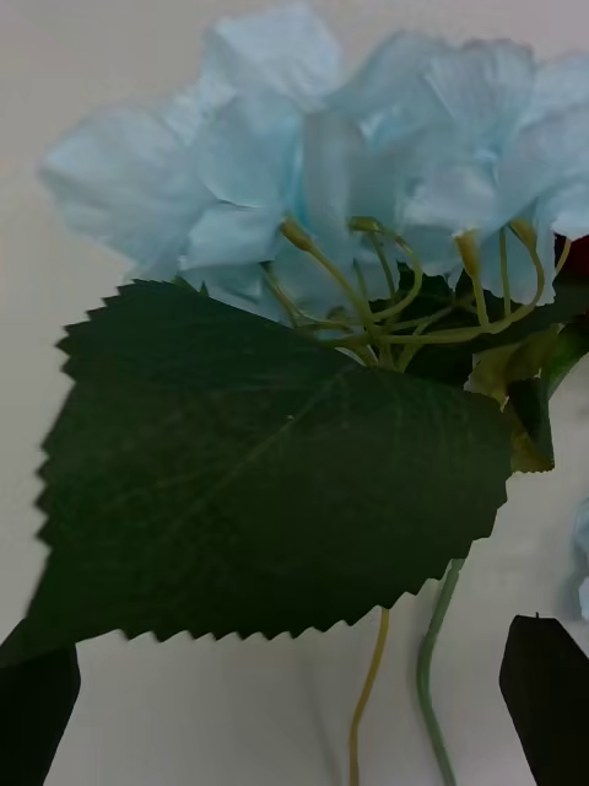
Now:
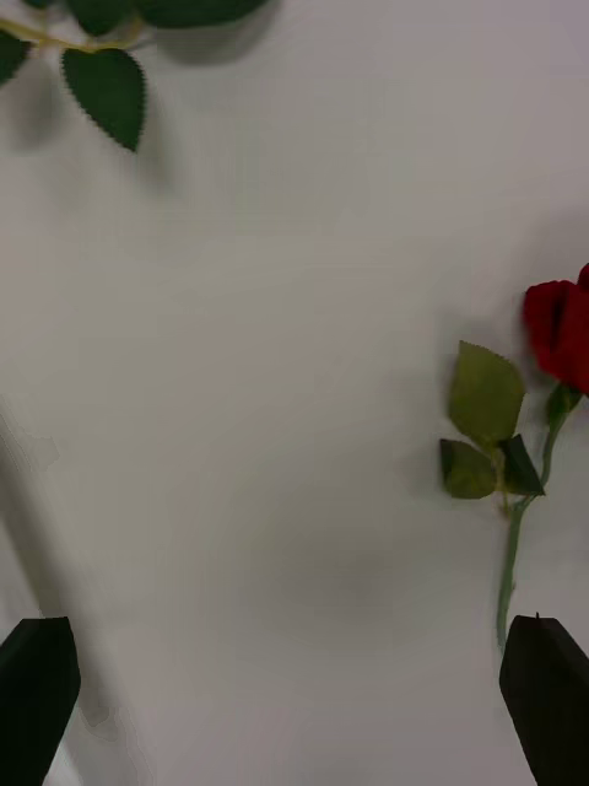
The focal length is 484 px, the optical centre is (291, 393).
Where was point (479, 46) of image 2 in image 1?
out of view
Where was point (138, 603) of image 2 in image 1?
out of view
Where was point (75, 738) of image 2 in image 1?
out of view
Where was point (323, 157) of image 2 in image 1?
out of view
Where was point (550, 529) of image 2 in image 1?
[504, 529]
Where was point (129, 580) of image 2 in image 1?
out of view
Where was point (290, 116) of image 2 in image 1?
out of view
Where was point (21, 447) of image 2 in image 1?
out of view
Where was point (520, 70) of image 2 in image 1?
out of view
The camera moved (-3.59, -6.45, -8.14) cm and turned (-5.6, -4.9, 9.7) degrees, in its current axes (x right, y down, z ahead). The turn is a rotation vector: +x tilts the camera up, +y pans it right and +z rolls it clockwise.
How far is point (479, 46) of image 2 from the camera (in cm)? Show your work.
Same point in image 1: out of view, so can't triangulate
Estimated depth ≈ 24.6 cm
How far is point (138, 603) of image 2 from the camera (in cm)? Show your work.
Same point in image 1: out of view, so can't triangulate
Estimated depth ≈ 26.5 cm
